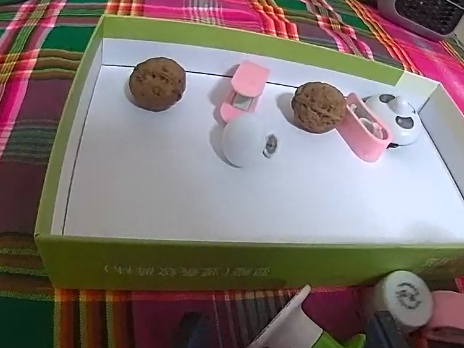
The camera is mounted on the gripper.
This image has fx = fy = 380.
Suppose the pink clip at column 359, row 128 gets carried past the white ball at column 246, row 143 to its far side. Would it go right or left across the image?
Left
If the white ball were pushed sideways until it fit snugly against the pink clip, which way would it travel in the photo, left or right?
Right
